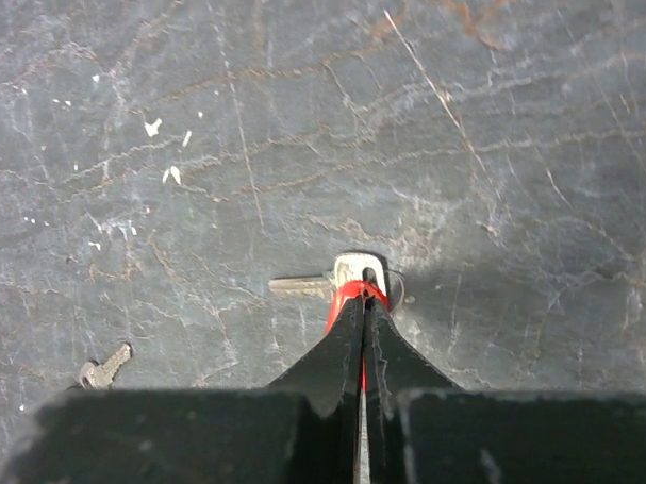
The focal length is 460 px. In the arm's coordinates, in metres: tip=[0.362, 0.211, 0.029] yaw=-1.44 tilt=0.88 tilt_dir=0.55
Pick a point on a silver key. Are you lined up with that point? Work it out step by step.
Silver key: pixel (97, 373)
Going straight down, the gripper lands at: (387, 297)
Error right in the image ≈ -0.178 m
Error up in the image ≈ -0.060 m
Image right, in the arm's axes = (cos(yaw), sin(yaw)) = (cos(-1.44), sin(-1.44)) = (0.130, -0.991)
Image up, in the arm's axes = (-sin(yaw), cos(yaw)) = (0.991, 0.130)
Move = error right × image right + error up × image up = -0.178 × (0.130, -0.991) + (-0.060) × (0.991, 0.130) = (-0.083, 0.169) m
Goal = tip + move = (0.362, 0.211) + (-0.083, 0.169) = (0.279, 0.380) m
Length of the move = √((-0.083)² + 0.169²) = 0.188 m
Lined up (within 0.02 m)? 0.188 ≥ 0.02, so no
